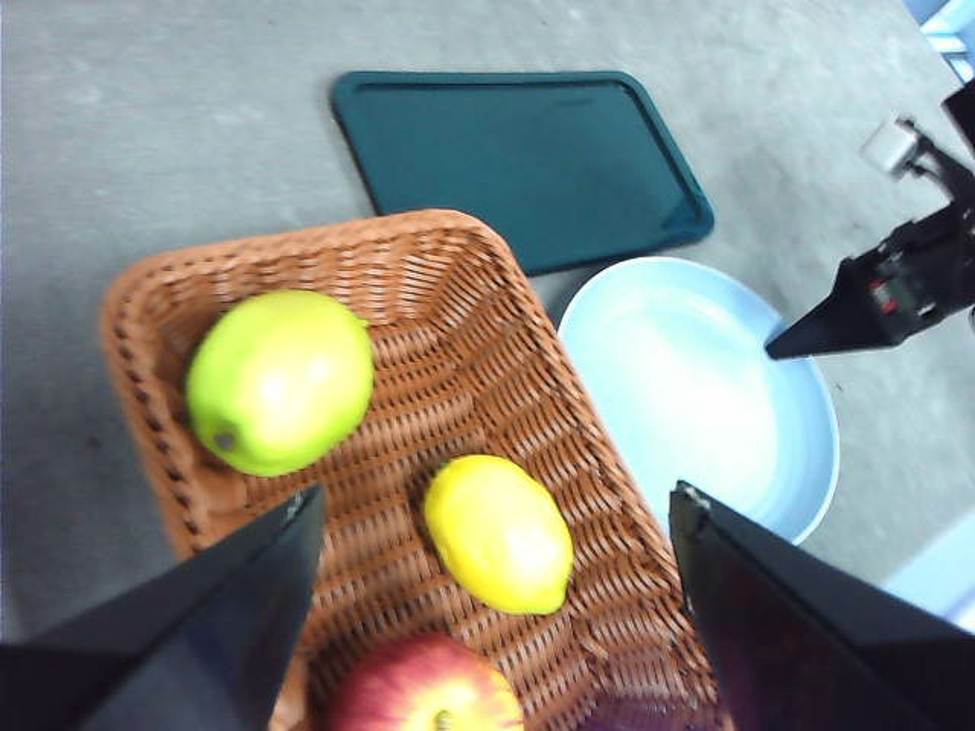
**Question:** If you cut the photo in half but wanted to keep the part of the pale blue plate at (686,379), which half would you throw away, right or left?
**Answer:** Left.

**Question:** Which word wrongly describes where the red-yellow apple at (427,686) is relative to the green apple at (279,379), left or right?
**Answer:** Left.

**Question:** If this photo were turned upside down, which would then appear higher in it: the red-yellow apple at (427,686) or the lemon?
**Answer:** The red-yellow apple.

